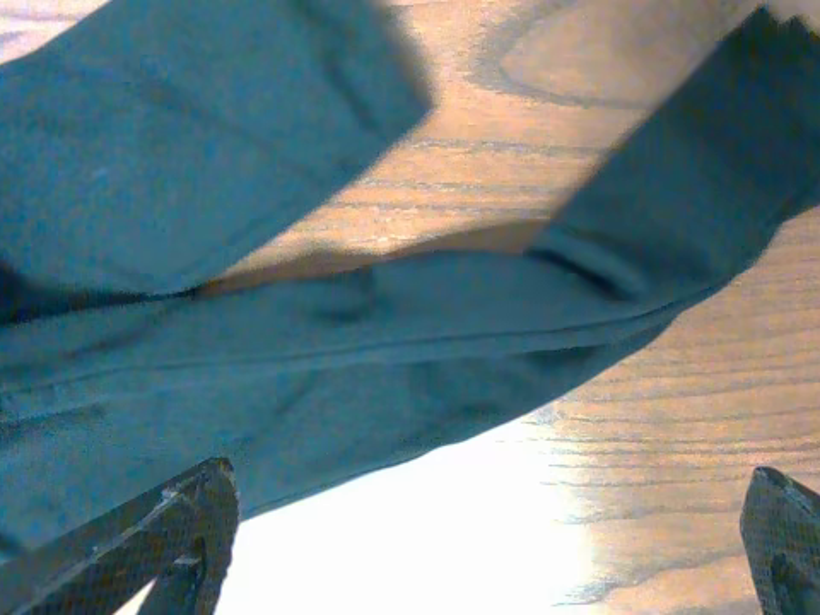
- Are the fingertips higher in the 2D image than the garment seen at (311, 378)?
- No.
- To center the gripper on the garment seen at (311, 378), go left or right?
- Left.
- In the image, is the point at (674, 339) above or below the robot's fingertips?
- Above.
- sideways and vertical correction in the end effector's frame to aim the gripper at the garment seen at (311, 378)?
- Left by 3.3 inches, down by 2.7 inches.
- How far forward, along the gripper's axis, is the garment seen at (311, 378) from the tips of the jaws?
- 5.9 inches.
